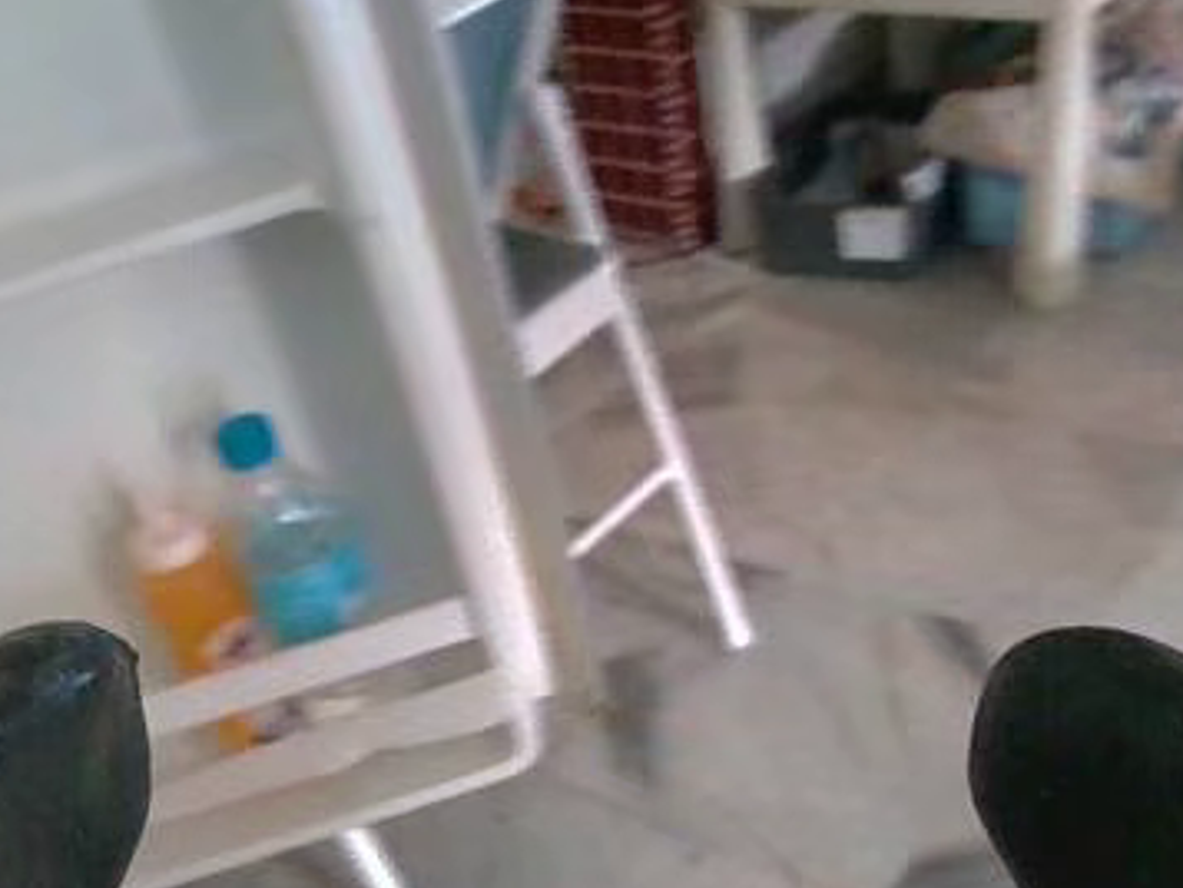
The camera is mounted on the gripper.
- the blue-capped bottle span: 0.114 metres.
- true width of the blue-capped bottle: 0.056 metres.
